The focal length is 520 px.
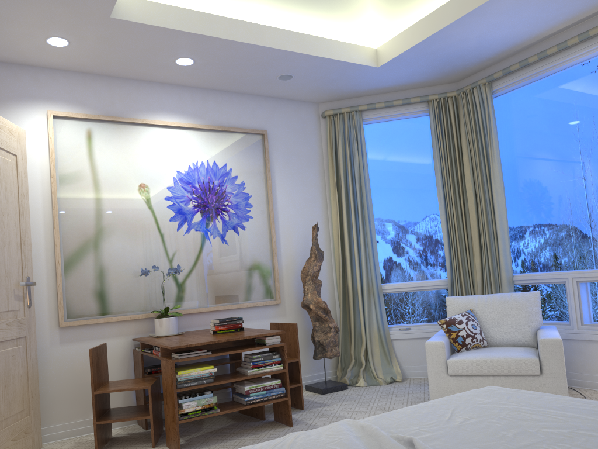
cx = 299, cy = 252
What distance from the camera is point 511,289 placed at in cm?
407

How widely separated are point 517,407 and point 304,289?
9.47 ft

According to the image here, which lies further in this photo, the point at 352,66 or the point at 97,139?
the point at 352,66

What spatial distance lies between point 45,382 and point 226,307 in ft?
4.41

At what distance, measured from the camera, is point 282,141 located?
448 cm

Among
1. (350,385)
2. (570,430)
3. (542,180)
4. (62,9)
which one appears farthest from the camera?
(350,385)

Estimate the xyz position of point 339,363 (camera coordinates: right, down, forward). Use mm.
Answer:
(352, 967, 4485)

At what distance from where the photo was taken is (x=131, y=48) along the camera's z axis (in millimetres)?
3358

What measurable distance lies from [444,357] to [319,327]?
1.22 metres

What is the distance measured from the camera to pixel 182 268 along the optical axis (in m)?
3.90

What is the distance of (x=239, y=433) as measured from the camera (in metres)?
3.20

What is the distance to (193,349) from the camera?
3181 millimetres

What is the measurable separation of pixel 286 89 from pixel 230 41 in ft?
3.26

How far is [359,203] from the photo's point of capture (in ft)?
14.8

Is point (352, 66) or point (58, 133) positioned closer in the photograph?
point (58, 133)

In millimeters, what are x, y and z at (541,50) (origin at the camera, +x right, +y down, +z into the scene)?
(1778, -1476, 3789)

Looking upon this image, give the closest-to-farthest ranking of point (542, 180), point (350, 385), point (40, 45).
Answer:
point (40, 45), point (542, 180), point (350, 385)

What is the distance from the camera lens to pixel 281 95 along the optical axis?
175 inches

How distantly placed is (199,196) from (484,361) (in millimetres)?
2371

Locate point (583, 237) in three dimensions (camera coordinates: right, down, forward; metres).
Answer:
(2.01, -0.11, 3.66)

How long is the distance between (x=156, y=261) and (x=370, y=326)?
1.88 meters

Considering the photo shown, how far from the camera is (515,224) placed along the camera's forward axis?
13.5ft
